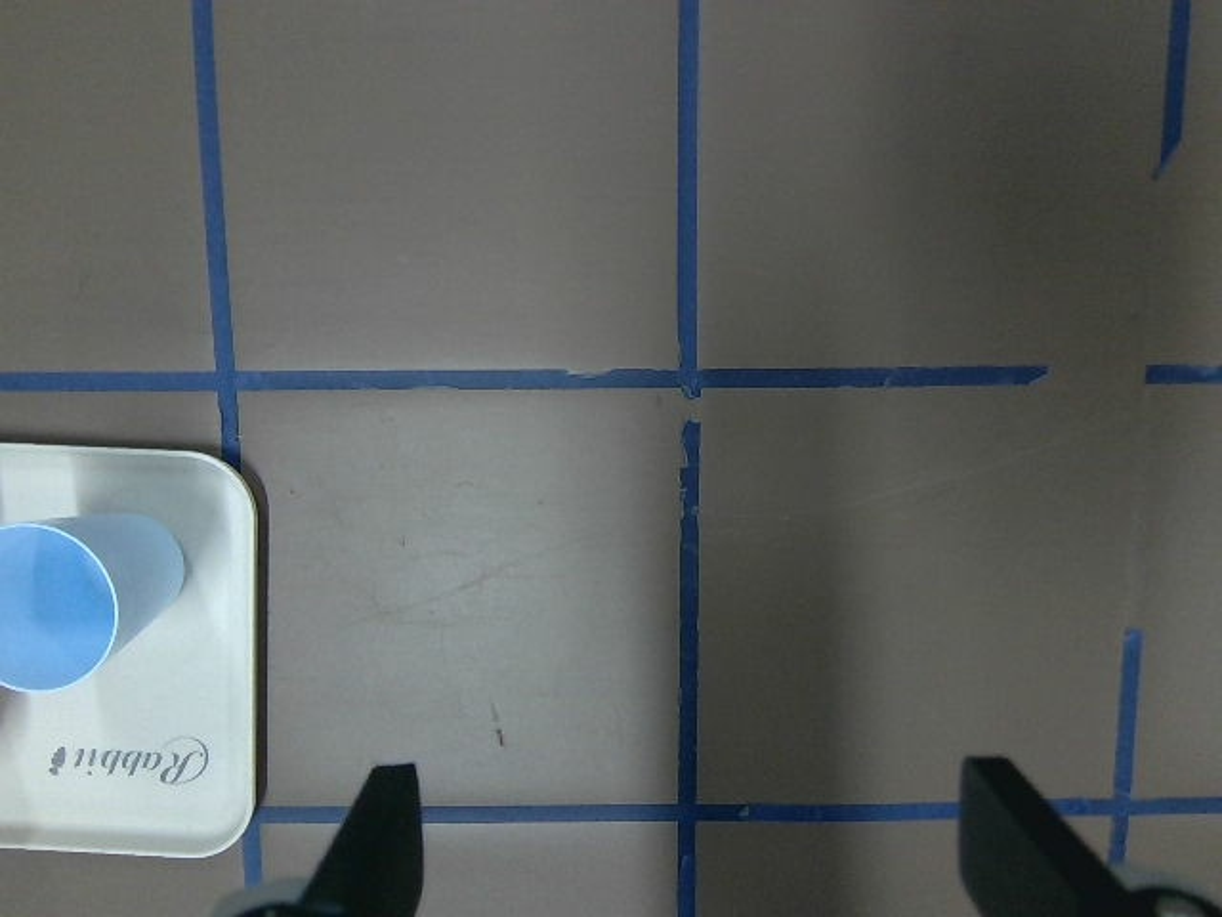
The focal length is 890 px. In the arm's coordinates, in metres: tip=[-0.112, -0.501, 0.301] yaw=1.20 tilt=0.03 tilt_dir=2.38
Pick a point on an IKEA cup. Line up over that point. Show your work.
IKEA cup: pixel (90, 606)
Where the gripper would land: (638, 521)
Offset right in the picture ≈ -0.281 m
Offset up in the picture ≈ -0.035 m
Picture right, in the arm's axes = (cos(yaw), sin(yaw)) = (cos(1.20), sin(1.20)) = (0.362, 0.932)
Picture up, in the arm's axes = (-sin(yaw), cos(yaw)) = (-0.932, 0.362)
Move = offset right · picture right + offset up · picture up = -0.281 · (0.362, 0.932) + (-0.035) · (-0.932, 0.362) = (-0.069, -0.275) m
New position = tip + move = (-0.112, -0.501) + (-0.069, -0.275) = (-0.181, -0.776) m
Distance to move = √((-0.069)² + (-0.275)²) = 0.284 m
Already lined up (within 0.02 m)? 0.284 ≥ 0.02, so no
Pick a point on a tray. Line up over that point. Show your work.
Tray: pixel (134, 759)
Where the gripper would land: (638, 521)
Offset right in the picture ≈ -0.277 m
Offset up in the picture ≈ -0.126 m
Picture right, in the arm's axes = (cos(yaw), sin(yaw)) = (cos(1.20), sin(1.20)) = (0.362, 0.932)
Picture up, in the arm's axes = (-sin(yaw), cos(yaw)) = (-0.932, 0.362)
Move = offset right · picture right + offset up · picture up = -0.277 · (0.362, 0.932) + (-0.126) · (-0.932, 0.362) = (0.017, -0.304) m
New position = tip + move = (-0.112, -0.501) + (0.017, -0.304) = (-0.095, -0.805) m
Distance to move = √(0.017² + (-0.304)²) = 0.304 m
Already lined up (within 0.02 m)? 0.304 ≥ 0.02, so no
